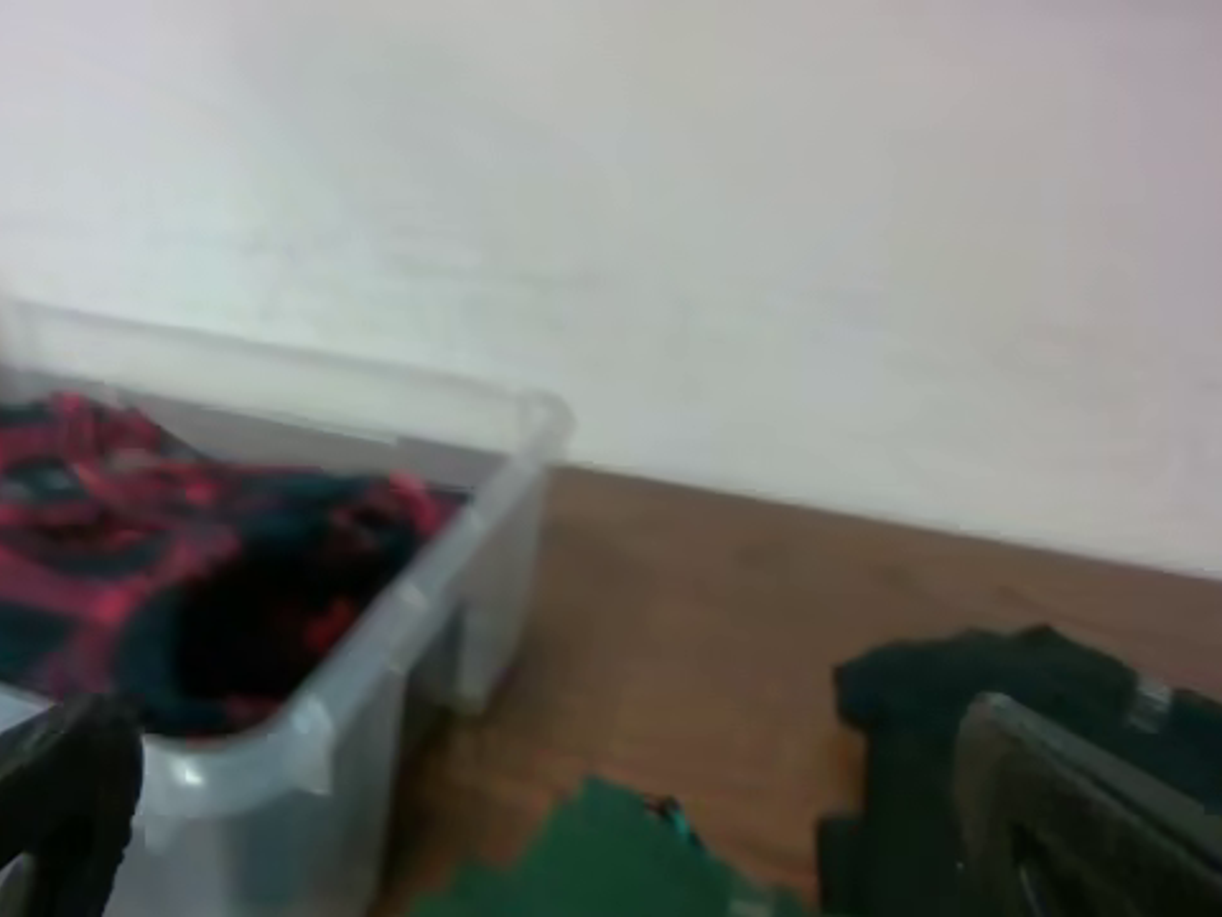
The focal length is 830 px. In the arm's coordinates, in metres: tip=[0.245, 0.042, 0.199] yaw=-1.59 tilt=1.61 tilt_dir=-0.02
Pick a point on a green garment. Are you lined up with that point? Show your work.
Green garment: at (604, 869)
Spot straight below the gripper: below the picture
Error right in the picture ≈ 0.021 m
Error up in the picture ≈ 0.110 m
Picture right, in the arm's axes = (cos(yaw), sin(yaw)) = (cos(-1.59), sin(-1.59)) = (-0.019, -1.000)
Picture up, in the arm's axes = (-sin(yaw), cos(yaw)) = (1.000, -0.019)
Move = error right · picture right + error up · picture up = 0.021 · (-0.019, -1.000) + 0.110 · (1.000, -0.019) = (0.110, -0.023) m
Target = tip + move = (0.245, 0.042) + (0.110, -0.023) = (0.355, 0.019) m
Length of the move = √(0.110² + (-0.023)²) = 0.112 m
Lined up (within 0.02 m)? 0.112 ≥ 0.02, so no
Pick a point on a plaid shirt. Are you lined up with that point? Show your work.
Plaid shirt: at (21, 520)
Spot straight below the gripper: below the picture
Error right in the picture ≈ -0.198 m
Error up in the picture ≈ 0.203 m
Picture right, in the arm's axes = (cos(yaw), sin(yaw)) = (cos(-1.59), sin(-1.59)) = (-0.019, -1.000)
Picture up, in the arm's axes = (-sin(yaw), cos(yaw)) = (1.000, -0.019)
Move = error right · picture right + error up · picture up = -0.198 · (-0.019, -1.000) + 0.203 · (1.000, -0.019) = (0.207, 0.194) m
Target = tip + move = (0.245, 0.042) + (0.207, 0.194) = (0.452, 0.236) m
Length of the move = √(0.207² + 0.194²) = 0.284 m
Lined up (within 0.02 m)? 0.284 ≥ 0.02, so no
